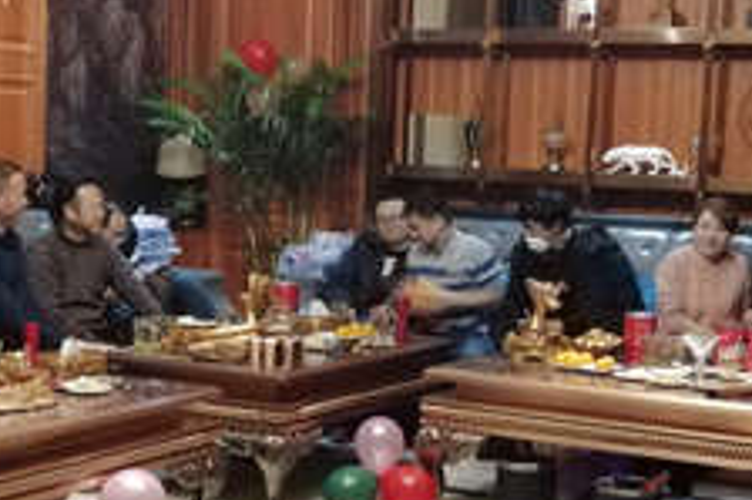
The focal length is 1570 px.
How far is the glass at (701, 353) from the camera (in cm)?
574.9
